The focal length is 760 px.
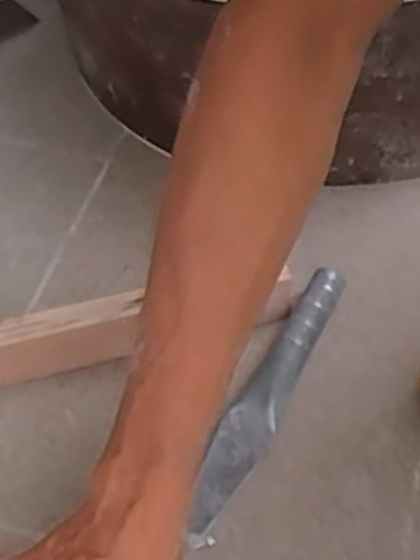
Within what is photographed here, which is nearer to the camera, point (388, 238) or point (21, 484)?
point (21, 484)

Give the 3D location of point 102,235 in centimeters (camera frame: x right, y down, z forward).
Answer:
(-8.5, -3.7, 62.8)

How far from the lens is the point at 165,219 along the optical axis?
35.0cm

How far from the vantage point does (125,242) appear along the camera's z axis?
0.618 metres

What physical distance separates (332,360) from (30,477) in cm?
21.6

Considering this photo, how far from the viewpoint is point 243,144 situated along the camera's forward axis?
327 millimetres

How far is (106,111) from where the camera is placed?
2.307 ft

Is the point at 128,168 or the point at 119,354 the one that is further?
the point at 128,168

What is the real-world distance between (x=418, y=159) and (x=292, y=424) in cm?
23.8

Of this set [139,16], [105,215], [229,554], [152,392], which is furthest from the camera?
[105,215]

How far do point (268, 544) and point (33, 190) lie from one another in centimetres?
34.8

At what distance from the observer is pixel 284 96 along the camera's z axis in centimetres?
32.2

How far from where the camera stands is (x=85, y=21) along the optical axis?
2.059 ft

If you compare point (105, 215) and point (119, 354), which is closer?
point (119, 354)

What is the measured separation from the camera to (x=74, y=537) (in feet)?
1.224

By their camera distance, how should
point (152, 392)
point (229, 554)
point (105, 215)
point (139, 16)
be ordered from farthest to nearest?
point (105, 215) > point (139, 16) > point (229, 554) > point (152, 392)

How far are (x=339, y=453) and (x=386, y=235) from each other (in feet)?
0.591

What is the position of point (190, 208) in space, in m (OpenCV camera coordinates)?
(-0.008, -0.032, 0.341)

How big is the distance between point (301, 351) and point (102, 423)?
0.474 ft

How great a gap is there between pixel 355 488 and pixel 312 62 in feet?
0.958

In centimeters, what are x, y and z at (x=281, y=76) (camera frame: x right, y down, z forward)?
(3.1, -8.6, 31.7)

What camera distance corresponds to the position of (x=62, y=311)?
52.5cm

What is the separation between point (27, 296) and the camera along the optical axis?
1.983 ft
